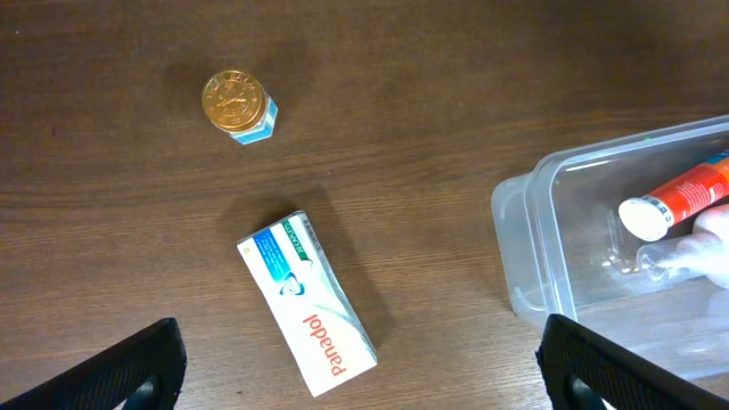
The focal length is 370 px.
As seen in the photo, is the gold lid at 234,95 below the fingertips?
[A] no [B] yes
A
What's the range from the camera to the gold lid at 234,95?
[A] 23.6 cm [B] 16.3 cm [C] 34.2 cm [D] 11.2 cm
A
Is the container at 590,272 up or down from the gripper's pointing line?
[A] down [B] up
A
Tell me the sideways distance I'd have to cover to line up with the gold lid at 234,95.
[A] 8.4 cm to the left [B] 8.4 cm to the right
A
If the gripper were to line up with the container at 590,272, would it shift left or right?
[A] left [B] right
B
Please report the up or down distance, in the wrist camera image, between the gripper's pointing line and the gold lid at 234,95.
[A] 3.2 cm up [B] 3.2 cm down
A
